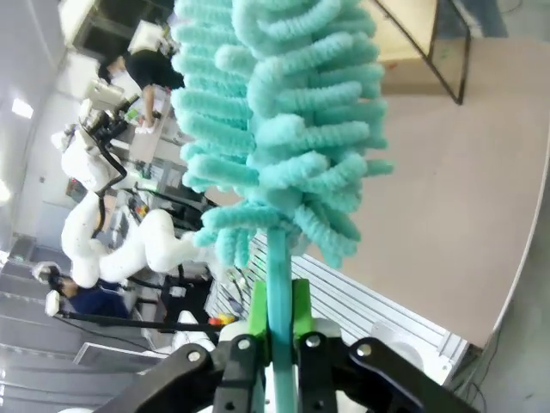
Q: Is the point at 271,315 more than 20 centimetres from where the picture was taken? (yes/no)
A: No.
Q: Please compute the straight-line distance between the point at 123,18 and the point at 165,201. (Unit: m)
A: My estimate is 5.26 metres.
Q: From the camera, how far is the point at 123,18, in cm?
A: Around 513 centimetres.
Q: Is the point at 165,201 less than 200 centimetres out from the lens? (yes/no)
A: No.
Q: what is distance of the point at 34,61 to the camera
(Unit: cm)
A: Roughly 306 centimetres from the viewpoint.
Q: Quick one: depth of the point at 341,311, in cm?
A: 81 centimetres.
